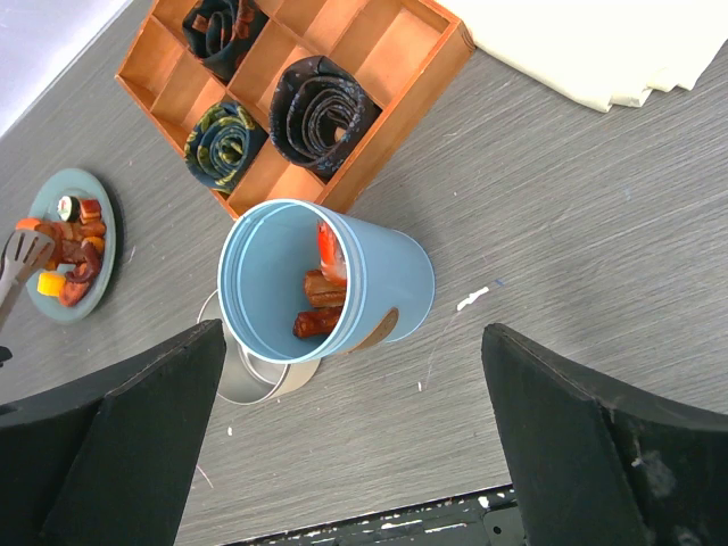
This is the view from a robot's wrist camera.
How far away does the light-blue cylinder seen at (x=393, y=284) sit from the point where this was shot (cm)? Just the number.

31.1

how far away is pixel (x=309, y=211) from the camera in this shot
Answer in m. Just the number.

0.298

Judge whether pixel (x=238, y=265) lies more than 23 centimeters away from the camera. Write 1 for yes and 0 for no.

1

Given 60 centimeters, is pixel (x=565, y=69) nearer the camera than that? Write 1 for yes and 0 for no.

1

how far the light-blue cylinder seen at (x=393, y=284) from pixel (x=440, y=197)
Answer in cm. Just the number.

12.3

